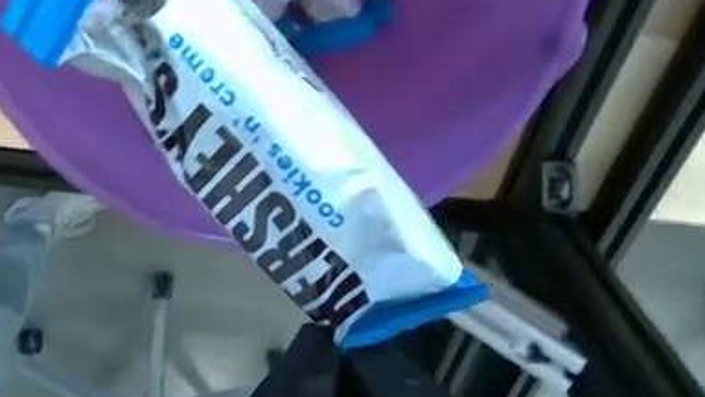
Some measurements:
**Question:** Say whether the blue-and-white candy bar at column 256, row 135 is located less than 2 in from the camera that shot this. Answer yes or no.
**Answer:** no

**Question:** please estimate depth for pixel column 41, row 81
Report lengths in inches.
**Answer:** 6.1 in

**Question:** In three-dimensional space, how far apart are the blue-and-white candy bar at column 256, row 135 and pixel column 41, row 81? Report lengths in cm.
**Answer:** 10.0 cm

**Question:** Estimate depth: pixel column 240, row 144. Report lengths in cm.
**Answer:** 8.6 cm

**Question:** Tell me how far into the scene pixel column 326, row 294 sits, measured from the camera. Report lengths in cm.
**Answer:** 9.2 cm

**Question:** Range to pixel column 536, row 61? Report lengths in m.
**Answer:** 0.169 m

